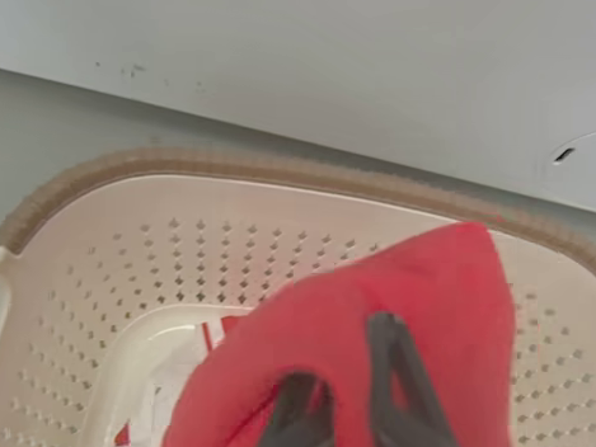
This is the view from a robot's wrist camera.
depth at pixel x=583, y=174	40.8 centimetres
the basket seen at x=275, y=169 z-depth	28.9 centimetres
pixel x=591, y=329 z-depth	31.0 centimetres
depth to pixel x=308, y=76	37.8 centimetres
